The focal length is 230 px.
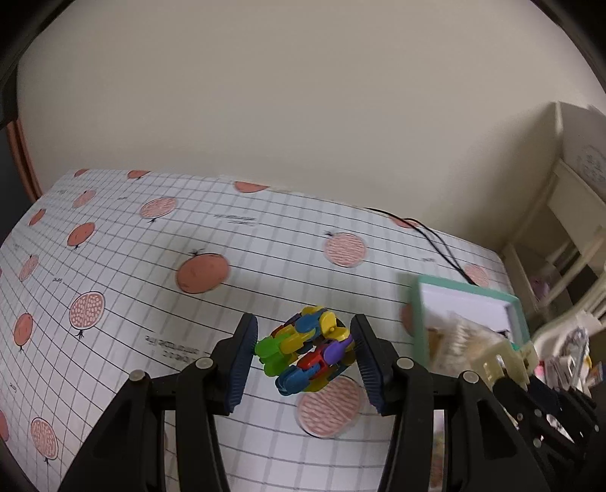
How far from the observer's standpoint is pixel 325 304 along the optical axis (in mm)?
270

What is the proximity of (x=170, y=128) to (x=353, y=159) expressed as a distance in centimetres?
41.4

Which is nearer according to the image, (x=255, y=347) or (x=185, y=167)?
(x=255, y=347)

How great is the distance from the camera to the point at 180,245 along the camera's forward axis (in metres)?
0.298

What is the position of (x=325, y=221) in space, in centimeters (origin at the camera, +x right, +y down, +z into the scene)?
(3.7, -6.2, 36.8)

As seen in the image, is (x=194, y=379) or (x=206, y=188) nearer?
(x=194, y=379)

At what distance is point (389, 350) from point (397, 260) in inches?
10.94

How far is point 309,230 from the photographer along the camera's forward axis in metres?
0.350

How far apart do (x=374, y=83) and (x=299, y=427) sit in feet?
1.593

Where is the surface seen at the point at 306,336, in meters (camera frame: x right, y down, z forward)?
(0.002, 0.033, 0.097)

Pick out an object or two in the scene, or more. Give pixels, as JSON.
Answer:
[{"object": "multicoloured plastic link toy", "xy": [306, 352]}]

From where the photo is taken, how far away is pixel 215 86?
33.4 cm

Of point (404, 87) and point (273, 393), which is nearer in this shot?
point (273, 393)

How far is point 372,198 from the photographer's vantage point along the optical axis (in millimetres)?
465

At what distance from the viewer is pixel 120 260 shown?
264 mm

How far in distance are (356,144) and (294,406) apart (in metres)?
0.421

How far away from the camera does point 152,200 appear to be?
1.171ft

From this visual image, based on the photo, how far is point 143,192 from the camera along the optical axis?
37.1 cm
